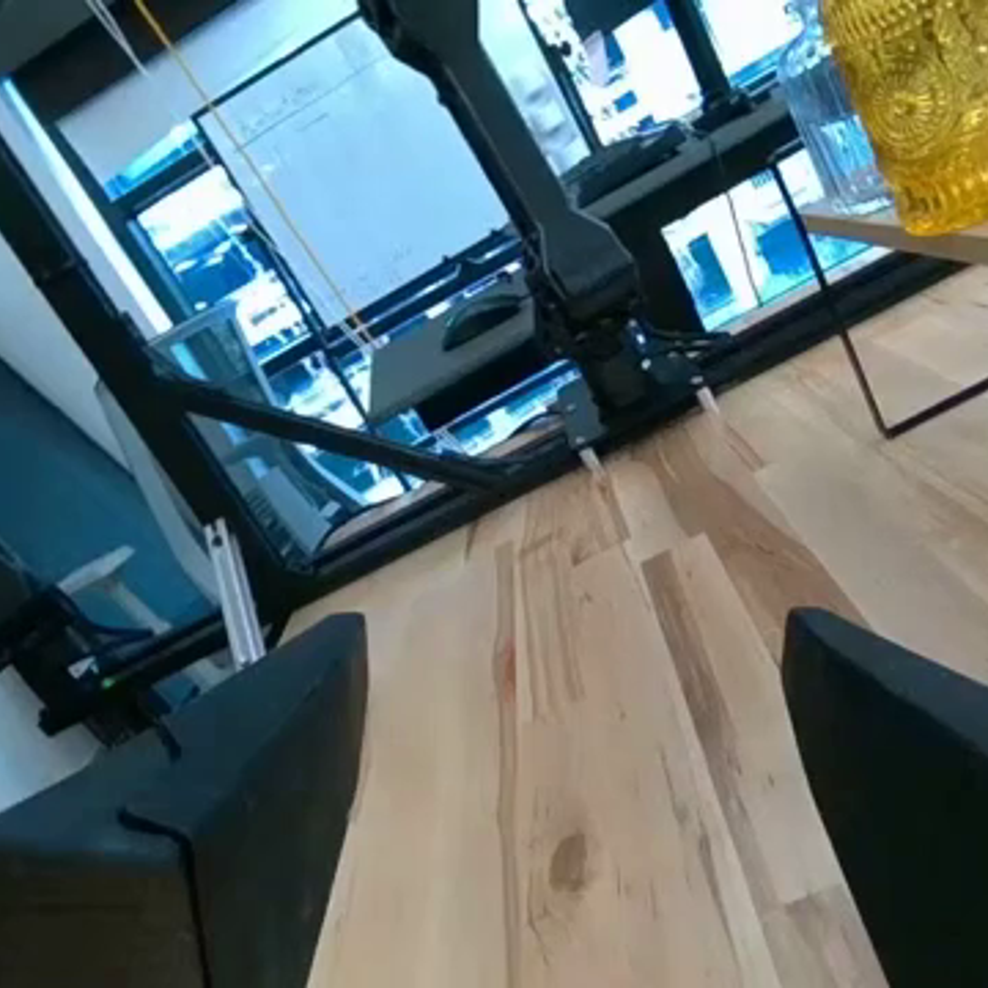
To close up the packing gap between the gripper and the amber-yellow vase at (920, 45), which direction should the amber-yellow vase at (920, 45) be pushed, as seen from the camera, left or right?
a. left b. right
a
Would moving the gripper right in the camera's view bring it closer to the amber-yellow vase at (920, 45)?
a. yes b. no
a
